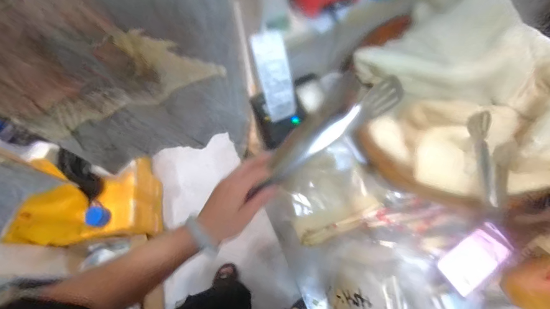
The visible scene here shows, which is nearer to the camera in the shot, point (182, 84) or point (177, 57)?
point (177, 57)

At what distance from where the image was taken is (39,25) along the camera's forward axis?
37.1cm

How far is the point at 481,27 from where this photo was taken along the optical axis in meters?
0.566

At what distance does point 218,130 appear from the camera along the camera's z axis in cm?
69.8

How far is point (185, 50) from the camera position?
473 millimetres

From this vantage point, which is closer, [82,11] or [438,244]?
[82,11]

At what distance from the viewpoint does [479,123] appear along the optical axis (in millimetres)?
519

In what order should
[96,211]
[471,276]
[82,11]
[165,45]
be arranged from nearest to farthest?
[82,11] → [165,45] → [471,276] → [96,211]

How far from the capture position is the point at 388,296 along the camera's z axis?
0.443 meters

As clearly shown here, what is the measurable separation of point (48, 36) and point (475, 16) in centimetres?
78.5

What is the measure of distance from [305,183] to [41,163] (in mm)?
1093

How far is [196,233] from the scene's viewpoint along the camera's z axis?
328 mm

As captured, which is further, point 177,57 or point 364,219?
point 364,219

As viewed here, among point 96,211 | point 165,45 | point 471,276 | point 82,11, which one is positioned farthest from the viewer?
point 96,211

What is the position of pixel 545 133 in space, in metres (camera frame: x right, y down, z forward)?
(0.523, -0.041, 0.508)

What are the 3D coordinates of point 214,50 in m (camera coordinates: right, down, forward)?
(-0.111, -0.189, 0.479)

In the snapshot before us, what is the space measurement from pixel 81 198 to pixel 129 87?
0.762m

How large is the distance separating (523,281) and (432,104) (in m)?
0.357

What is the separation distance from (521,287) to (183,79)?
2.413ft

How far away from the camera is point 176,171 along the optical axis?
155.7cm

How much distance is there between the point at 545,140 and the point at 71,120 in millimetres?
932

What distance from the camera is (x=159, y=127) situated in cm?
61.6

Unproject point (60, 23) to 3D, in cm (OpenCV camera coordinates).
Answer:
(-30.9, -18.9, 37.8)
